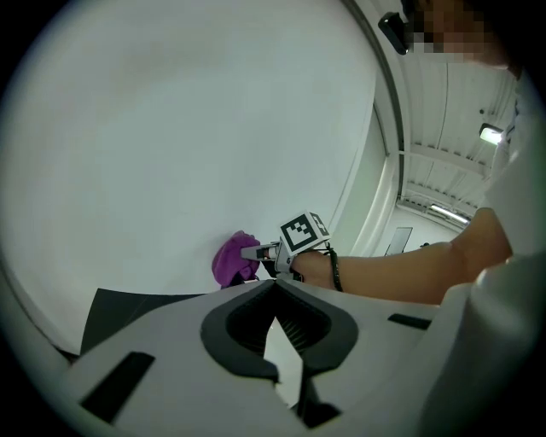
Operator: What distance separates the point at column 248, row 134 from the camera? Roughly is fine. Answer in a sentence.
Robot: Looking through the camera, the point at column 248, row 134 is about 12 inches away.
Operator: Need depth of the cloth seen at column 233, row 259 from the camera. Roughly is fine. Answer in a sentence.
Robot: The estimated depth of the cloth seen at column 233, row 259 from the camera is 12 inches.
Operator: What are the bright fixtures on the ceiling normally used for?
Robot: They are normally used to light up the room.
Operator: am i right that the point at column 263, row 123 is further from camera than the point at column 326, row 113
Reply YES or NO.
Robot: NO
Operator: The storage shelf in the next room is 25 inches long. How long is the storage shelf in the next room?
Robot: 25 inches
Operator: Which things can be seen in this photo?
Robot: A person's arm with a dark wristband, a cube with a black and white marker, a purple cloth-like item, gripper jaws, a large white panel and ceiling lights are in view.
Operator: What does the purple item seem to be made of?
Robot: It seems to be made of soft fabric.
